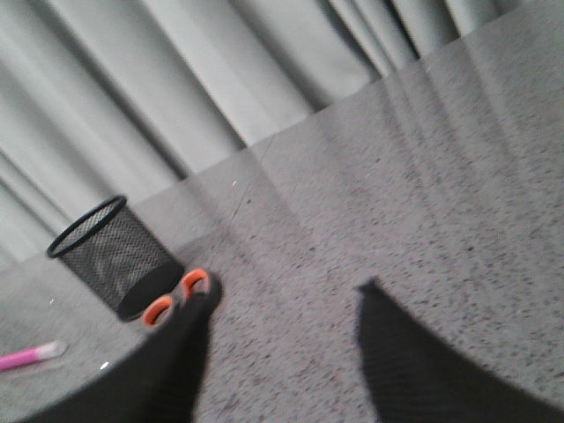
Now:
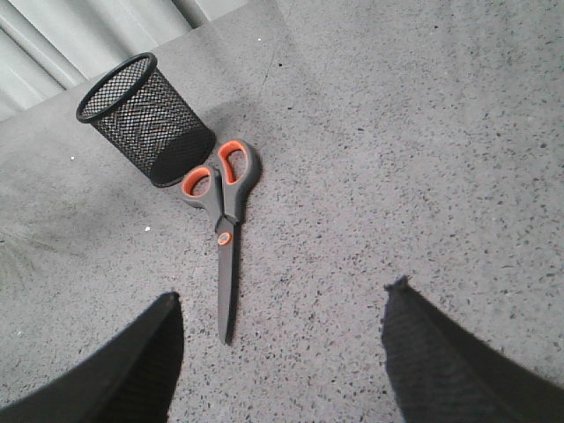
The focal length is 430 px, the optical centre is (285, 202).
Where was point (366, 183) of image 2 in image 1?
[314, 298]
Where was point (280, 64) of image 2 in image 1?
[249, 201]
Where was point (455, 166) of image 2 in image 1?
[393, 275]
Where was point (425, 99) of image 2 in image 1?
[368, 218]
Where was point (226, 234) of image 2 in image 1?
hidden
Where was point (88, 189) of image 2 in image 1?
[57, 332]
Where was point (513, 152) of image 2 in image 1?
[444, 257]
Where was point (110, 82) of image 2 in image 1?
[86, 221]
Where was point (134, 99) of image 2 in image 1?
[102, 233]
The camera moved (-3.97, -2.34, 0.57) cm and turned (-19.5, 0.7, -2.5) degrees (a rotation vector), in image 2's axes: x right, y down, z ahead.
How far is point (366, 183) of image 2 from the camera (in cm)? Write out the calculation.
Match in image 1: (314, 298)
Lens distortion: small
With the camera's turn undone = (314, 298) rotated by (19.5, -0.7, 2.5) degrees = (307, 151)
Disparity in x = 307 - 366 = -59 px
Pixels from centre = 307 - 285 = 22 px
Depth = (focal length × move right - pixels from centre × move ahead) / disparity = (430 × (-3.97) - 22 × 0.57) / (-59) = (-1707.1 - 12.54) / (-59) = -1719.64 / (-59) = 29.1 cm
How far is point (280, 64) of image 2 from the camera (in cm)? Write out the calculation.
Match in image 1: (249, 201)
Lens distortion: small
With the camera's turn undone = (249, 201) rotated by (19.5, -0.7, 2.5) degrees = (245, 47)
Disparity in x = 245 - 280 = -35 px
Pixels from centre = 245 - 285 = -40 px
Depth = (focal length × move right - pixels from centre × move ahead) / disparity = (430 × (-3.97) - (-40) × 0.57) / (-35) = (-1707.1 - (-22.8)) / (-35) = -1684.3 / (-35) = 48.1 cm
